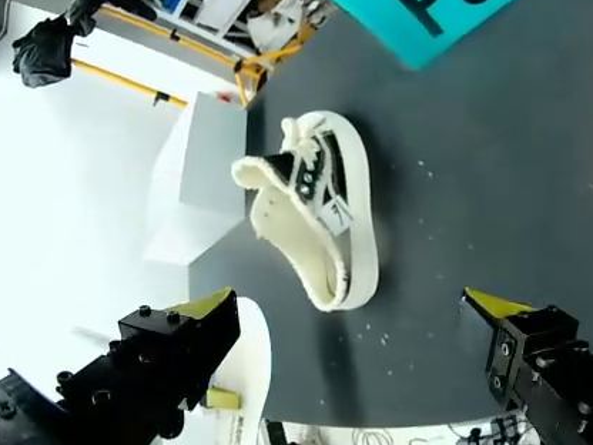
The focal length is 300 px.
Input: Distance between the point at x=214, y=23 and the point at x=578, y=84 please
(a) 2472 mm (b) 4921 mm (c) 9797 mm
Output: (a)
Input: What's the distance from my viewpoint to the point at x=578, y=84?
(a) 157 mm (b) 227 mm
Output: (a)
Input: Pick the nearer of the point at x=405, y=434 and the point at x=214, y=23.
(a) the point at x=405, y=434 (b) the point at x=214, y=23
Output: (a)
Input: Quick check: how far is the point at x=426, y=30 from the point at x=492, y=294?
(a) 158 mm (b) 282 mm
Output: (b)
